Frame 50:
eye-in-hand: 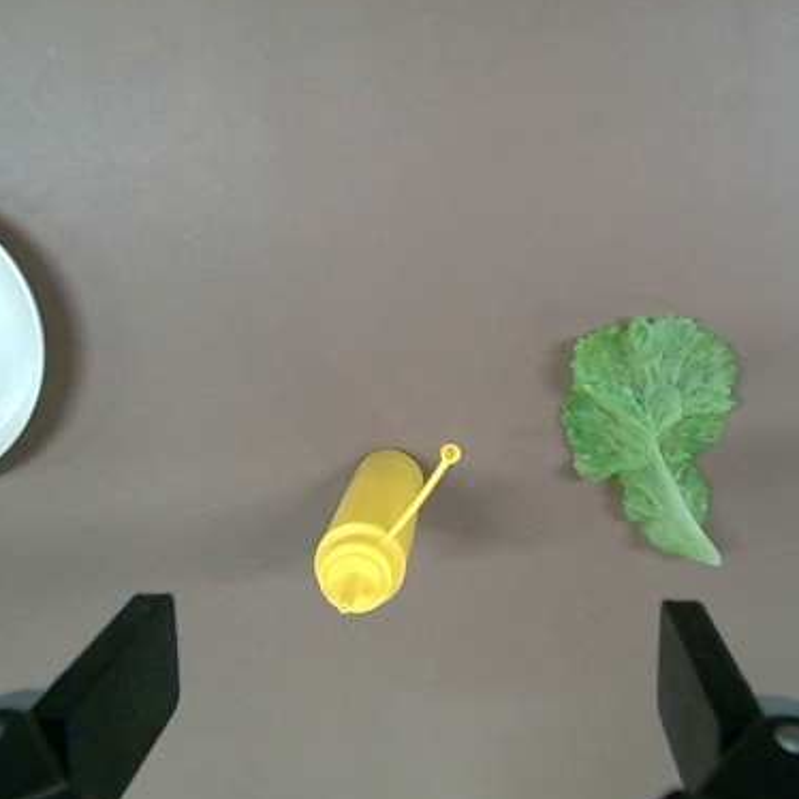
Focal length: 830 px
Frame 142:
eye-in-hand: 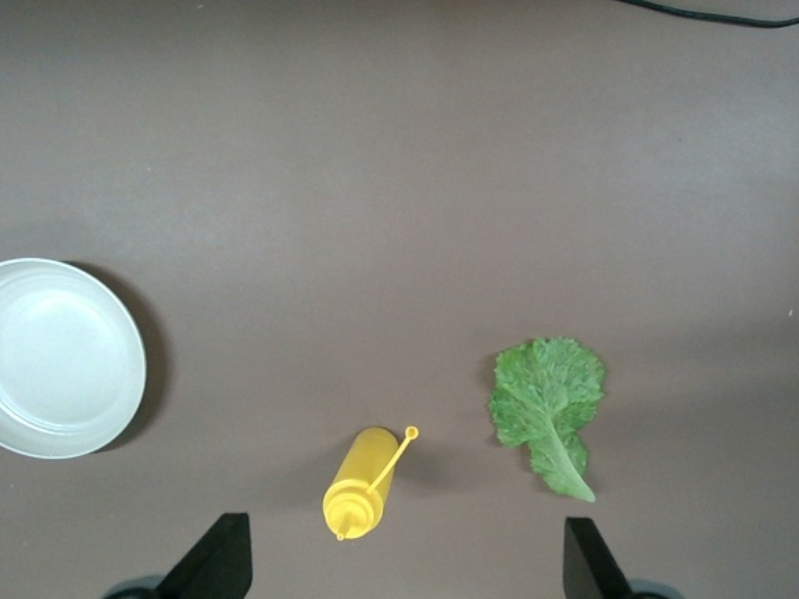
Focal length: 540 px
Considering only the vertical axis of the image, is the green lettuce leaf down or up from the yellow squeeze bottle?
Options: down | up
up

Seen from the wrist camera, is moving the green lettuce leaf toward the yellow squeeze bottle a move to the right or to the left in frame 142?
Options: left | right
left

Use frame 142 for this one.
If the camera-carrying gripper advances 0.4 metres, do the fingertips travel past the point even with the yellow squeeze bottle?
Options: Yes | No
Yes

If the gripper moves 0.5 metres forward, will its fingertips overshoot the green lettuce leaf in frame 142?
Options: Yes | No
Yes

